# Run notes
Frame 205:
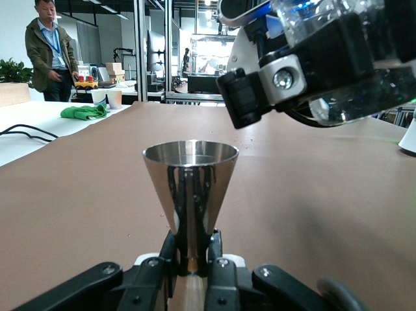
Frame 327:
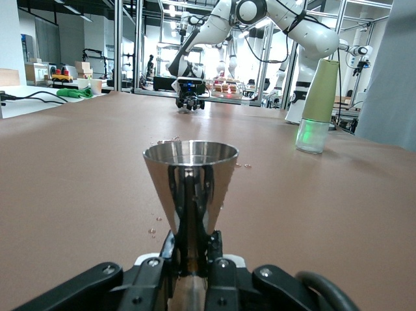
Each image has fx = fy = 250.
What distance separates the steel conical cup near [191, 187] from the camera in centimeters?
About 10.5 cm from the camera.

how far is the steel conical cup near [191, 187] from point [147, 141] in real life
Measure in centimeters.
They're about 50.8 cm apart.

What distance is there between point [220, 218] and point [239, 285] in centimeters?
Approximately 19.1 cm.

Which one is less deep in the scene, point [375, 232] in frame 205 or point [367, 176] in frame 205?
Point [375, 232] in frame 205, by the look of it.

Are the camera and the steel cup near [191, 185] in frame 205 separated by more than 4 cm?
Yes.

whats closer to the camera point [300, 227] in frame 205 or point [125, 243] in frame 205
The closer one is point [125, 243] in frame 205.

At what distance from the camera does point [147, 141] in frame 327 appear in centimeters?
Somewhere near 59.1 cm.

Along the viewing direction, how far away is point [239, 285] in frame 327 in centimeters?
Maybe 10.6 cm.

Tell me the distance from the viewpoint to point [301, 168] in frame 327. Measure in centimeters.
Somewhere near 52.1 cm.

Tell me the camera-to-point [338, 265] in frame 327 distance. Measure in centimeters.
The depth is 23.7 cm.

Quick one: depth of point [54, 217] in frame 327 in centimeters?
I'd estimate 26.1 cm.

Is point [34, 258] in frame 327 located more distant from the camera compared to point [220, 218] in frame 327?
No.

